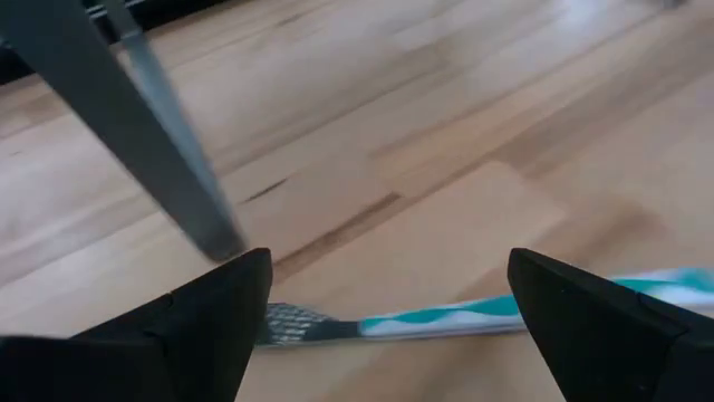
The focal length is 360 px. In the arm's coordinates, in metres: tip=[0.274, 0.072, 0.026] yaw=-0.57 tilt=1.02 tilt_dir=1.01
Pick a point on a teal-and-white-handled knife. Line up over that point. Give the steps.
Teal-and-white-handled knife: pixel (447, 318)
Where the gripper would land: (389, 311)
Offset right in the image ~ 0.020 m
Offset up in the image ~ -0.006 m
Image right, in the arm's axes = (cos(yaw), sin(yaw)) = (cos(-0.57), sin(-0.57)) = (0.842, -0.540)
Image up, in the arm's axes = (-sin(yaw), cos(yaw)) = (0.540, 0.842)
Move = offset right * image right + offset up * image up = 0.020 * (0.842, -0.540) + (-0.006) * (0.540, 0.842) = (0.014, -0.016) m
Goal = tip + move = (0.274, 0.072) + (0.014, -0.016) = (0.288, 0.056) m
Length of the move = sqrt(0.014**2 + (-0.016)**2) = 0.021 m
Lined up to begin with (within 0.02 m)? 0.021 >= 0.02, so no
